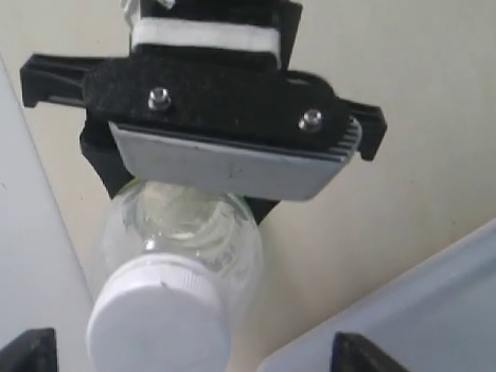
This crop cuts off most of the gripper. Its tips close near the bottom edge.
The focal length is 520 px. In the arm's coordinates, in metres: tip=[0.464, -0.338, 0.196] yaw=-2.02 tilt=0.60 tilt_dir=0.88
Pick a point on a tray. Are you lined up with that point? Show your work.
Tray: at (428, 351)
Spot straight below the gripper: (407, 217)
Offset right in the picture ~ 0.019 m
Offset up in the picture ~ -0.075 m
Picture right, in the arm's axes = (cos(yaw), sin(yaw)) = (cos(-2.02), sin(-2.02)) = (-0.434, -0.901)
Picture up, in the arm's axes = (-sin(yaw), cos(yaw)) = (0.901, -0.434)
Move = offset right * picture right + offset up * picture up = 0.019 * (-0.434, -0.901) + (-0.075) * (0.901, -0.434) = (-0.076, 0.015) m
New position = tip + move = (0.464, -0.338) + (-0.076, 0.015) = (0.388, -0.323) m
Length of the move = sqrt((-0.076)**2 + 0.015**2) = 0.077 m
Lined up (within 0.02 m)? 0.077 >= 0.02, so no
